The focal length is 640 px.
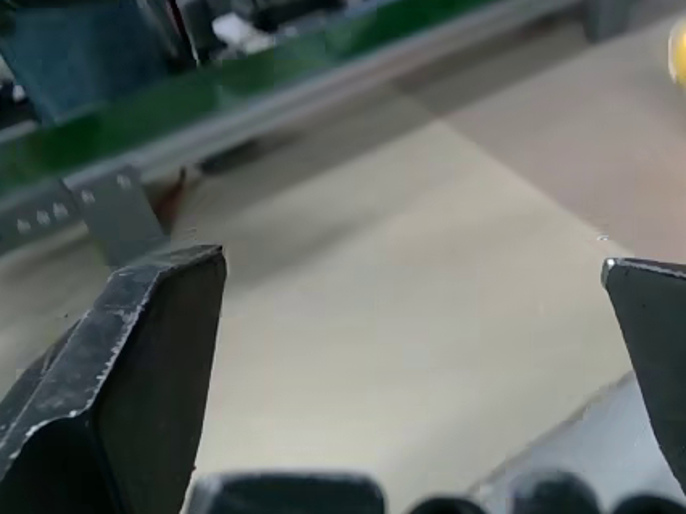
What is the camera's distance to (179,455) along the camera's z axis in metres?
0.08

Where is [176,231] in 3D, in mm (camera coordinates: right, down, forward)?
(-104, -17, 407)

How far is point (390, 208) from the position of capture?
0.39 m

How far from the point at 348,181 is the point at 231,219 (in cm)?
7.9

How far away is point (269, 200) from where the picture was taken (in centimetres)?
41.3

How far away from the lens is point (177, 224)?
0.41m

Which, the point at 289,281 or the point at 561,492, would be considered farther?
the point at 289,281

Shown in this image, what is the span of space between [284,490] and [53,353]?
0.03 metres

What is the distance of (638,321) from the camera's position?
9.4 cm

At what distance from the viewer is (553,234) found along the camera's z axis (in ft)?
1.12

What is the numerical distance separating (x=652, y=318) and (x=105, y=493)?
0.07 m

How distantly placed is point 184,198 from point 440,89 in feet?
0.69

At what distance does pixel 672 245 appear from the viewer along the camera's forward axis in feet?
1.05

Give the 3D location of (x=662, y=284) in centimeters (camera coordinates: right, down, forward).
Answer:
(4.5, 0.4, 8.7)

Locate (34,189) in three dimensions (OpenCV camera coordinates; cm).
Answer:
(-18.3, -4.0, 38.4)

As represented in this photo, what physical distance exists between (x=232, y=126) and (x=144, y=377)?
0.38 metres

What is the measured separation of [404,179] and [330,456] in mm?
202

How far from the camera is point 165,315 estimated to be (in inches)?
2.98

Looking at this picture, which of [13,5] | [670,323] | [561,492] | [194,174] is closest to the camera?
[561,492]

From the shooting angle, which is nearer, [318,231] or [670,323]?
[670,323]

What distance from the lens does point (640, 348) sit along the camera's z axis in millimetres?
94

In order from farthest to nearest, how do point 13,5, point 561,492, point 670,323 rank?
point 13,5 > point 670,323 > point 561,492

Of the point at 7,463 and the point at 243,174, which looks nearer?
the point at 7,463
